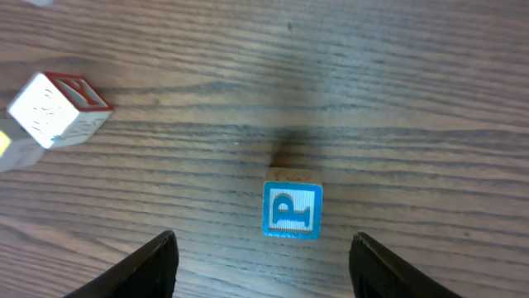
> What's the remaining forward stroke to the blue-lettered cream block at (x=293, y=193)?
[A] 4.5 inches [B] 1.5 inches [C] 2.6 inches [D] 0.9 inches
B
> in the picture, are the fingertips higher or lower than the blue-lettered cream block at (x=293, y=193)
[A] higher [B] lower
B
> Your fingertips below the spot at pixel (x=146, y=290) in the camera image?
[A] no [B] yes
A
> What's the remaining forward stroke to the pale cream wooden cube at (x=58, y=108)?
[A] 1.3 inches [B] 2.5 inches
B
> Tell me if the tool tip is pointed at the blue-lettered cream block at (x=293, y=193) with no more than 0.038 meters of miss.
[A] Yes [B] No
A
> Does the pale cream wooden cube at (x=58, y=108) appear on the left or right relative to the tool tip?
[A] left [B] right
A
